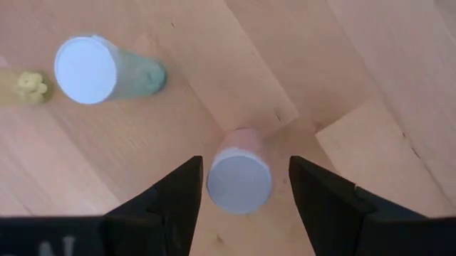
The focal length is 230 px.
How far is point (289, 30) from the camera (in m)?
0.131
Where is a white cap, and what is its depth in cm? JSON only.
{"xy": [239, 180], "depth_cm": 8.7}
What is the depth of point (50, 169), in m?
0.162
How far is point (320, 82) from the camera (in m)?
0.134
